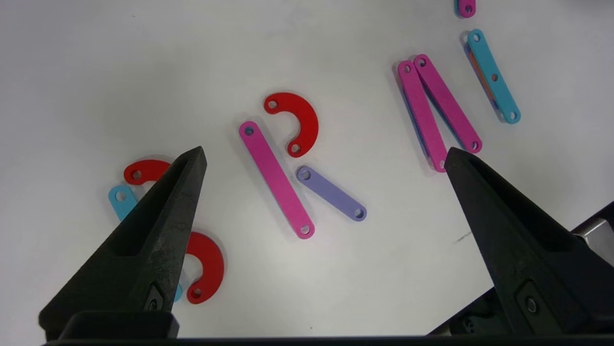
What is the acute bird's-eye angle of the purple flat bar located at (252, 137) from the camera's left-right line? About 61 degrees.
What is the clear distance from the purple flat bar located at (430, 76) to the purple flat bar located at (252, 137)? About 18.2 centimeters.
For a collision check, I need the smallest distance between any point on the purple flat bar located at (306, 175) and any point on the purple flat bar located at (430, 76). About 13.3 centimeters.
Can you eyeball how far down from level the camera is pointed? About 79 degrees.
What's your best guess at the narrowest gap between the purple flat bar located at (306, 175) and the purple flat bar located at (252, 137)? About 1.2 centimeters.
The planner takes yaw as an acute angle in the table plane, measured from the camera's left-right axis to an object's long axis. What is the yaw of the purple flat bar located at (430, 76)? About 52 degrees.
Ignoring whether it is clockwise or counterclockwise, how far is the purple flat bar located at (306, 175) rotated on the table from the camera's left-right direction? About 36 degrees.
